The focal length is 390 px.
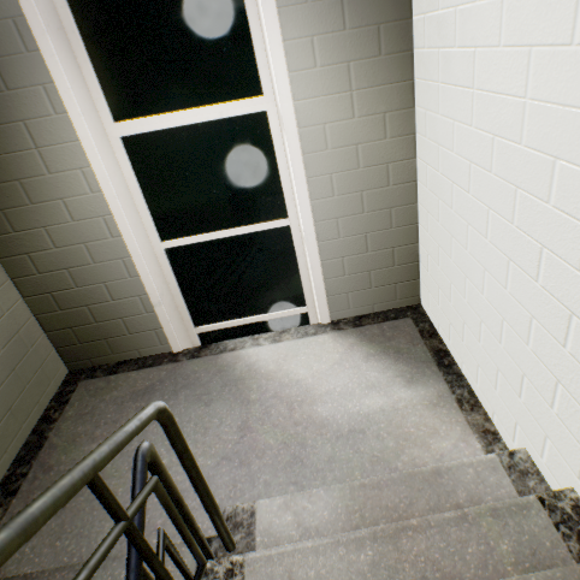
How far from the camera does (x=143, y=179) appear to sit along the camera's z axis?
2.75 metres

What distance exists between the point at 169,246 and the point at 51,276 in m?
0.84

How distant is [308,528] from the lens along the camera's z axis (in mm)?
1819

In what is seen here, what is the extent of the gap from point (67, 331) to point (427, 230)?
9.41ft

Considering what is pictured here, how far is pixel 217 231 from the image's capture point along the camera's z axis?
2983 mm

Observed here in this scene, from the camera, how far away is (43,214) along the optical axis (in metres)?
2.66

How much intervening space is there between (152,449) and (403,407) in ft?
5.13

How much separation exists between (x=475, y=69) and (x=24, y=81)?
2438 millimetres

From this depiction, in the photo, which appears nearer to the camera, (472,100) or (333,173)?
(472,100)

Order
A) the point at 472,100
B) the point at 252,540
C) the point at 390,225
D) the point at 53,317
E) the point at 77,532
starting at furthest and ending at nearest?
1. the point at 53,317
2. the point at 390,225
3. the point at 77,532
4. the point at 252,540
5. the point at 472,100

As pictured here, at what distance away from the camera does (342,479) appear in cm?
215

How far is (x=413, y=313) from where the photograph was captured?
124 inches

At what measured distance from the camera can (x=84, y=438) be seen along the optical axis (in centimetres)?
277

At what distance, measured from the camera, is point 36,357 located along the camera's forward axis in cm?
307

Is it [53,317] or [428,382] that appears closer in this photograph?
[428,382]

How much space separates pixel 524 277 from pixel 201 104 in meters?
2.17

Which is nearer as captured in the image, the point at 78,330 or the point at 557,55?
the point at 557,55

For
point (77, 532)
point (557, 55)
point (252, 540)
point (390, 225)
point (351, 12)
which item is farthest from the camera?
point (390, 225)

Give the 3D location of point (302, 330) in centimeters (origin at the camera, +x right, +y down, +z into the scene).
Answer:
(12, 32, 324)

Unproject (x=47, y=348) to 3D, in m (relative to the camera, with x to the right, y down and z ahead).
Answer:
(-1.88, 0.44, 3.19)

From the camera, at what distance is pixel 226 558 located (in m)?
1.63

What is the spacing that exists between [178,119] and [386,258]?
179cm

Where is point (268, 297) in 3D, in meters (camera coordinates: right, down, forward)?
(-0.17, 0.05, 3.34)
